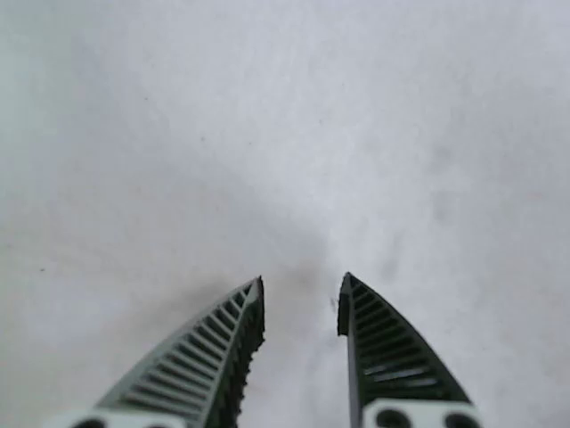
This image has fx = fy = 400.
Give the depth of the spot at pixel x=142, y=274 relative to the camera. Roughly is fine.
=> The camera is 17cm from the spot at pixel x=142, y=274.
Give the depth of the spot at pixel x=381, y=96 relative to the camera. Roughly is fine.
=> The camera is 17cm from the spot at pixel x=381, y=96.
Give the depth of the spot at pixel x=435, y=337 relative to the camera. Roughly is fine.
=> The camera is 17cm from the spot at pixel x=435, y=337.
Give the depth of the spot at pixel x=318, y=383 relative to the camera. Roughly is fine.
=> The camera is 17cm from the spot at pixel x=318, y=383.
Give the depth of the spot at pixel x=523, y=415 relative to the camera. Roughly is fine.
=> The camera is 18cm from the spot at pixel x=523, y=415.
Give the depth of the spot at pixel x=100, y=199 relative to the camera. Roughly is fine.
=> The camera is 17cm from the spot at pixel x=100, y=199.
